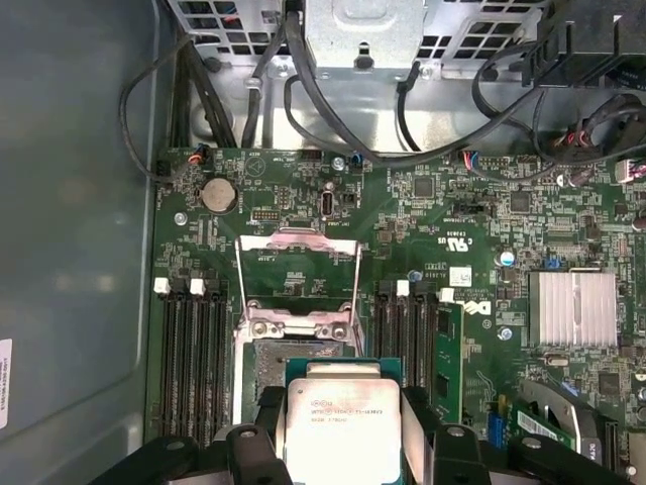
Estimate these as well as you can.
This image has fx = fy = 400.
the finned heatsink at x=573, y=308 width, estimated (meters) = 0.046
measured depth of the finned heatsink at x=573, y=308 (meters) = 0.224
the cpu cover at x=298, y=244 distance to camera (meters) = 0.240
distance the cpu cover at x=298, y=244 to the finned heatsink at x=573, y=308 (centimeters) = 16.1
